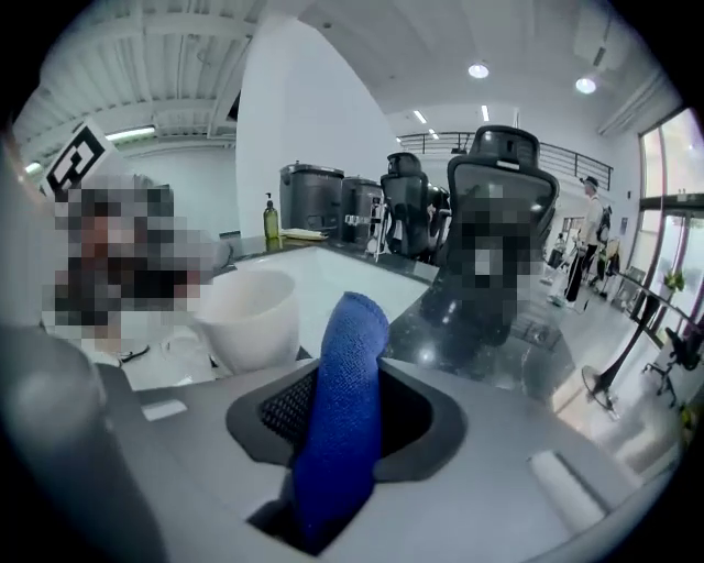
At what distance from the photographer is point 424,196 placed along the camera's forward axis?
1.007 metres

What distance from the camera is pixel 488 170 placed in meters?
0.498

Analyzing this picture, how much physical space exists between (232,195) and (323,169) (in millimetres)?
3509

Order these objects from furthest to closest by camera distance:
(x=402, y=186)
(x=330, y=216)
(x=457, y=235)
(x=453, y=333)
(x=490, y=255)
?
(x=330, y=216) → (x=402, y=186) → (x=457, y=235) → (x=490, y=255) → (x=453, y=333)

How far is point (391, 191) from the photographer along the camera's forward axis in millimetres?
1209

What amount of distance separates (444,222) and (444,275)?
82.5 centimetres

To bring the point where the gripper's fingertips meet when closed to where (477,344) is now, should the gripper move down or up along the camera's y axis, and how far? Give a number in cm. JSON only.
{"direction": "down", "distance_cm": 3.2}

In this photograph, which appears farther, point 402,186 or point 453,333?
point 402,186

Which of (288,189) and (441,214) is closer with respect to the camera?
(441,214)

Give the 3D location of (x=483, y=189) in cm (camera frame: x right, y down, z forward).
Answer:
(58.2, -39.3, 56.4)

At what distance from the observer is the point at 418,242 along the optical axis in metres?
1.240

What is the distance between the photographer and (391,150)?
274.3cm

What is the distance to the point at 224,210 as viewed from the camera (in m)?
3.223

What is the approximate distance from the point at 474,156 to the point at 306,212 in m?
1.223

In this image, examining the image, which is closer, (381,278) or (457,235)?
(381,278)

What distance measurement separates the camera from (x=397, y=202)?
121.5 cm

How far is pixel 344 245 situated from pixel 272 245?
0.858 feet

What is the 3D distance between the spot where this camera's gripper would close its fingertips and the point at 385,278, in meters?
0.285

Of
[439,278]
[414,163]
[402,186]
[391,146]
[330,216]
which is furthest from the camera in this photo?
[391,146]

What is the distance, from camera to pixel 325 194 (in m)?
1.369

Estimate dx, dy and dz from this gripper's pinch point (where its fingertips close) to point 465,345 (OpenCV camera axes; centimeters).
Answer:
(14.9, 3.1, 6.8)

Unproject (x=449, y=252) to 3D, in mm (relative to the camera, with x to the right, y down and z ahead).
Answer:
(546, -147, 841)

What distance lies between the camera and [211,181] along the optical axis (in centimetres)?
279.1

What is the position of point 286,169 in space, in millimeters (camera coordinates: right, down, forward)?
(-532, -896, 1173)

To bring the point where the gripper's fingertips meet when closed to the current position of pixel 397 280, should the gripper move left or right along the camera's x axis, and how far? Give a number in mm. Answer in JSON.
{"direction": "right", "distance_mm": 111}

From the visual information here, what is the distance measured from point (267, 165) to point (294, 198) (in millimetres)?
405

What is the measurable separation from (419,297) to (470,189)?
68.6 cm
